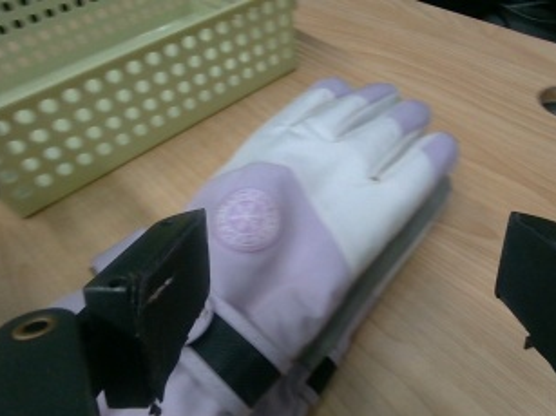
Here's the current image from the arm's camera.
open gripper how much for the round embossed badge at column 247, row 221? 0.027 metres
